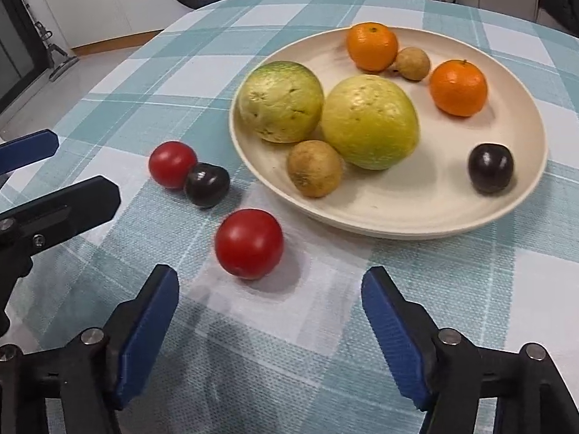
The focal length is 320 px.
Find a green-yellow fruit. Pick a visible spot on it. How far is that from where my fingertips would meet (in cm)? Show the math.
Where the fingertips would meet: pixel (271, 282), depth ≈ 12.9 cm
Green-yellow fruit: pixel (368, 119), depth ≈ 13.7 cm
Ahead = object depth − fingertip depth = 13.7 − 12.9 = 0.8 cm
Right of the fingertips ≈ 4.4 cm
Down from the fingertips ≈ -7.0 cm
Straight-line distance = √(ahead² + right² + down²) = √(0.8² + 4.4² + (-7.0)²) = 8.3 cm
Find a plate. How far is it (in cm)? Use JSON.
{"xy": [424, 197], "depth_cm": 15.2}
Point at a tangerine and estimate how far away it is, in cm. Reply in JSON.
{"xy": [372, 43], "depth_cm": 20.7}
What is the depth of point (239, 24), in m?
0.358
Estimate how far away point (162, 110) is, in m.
0.262
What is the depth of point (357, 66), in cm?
23.4
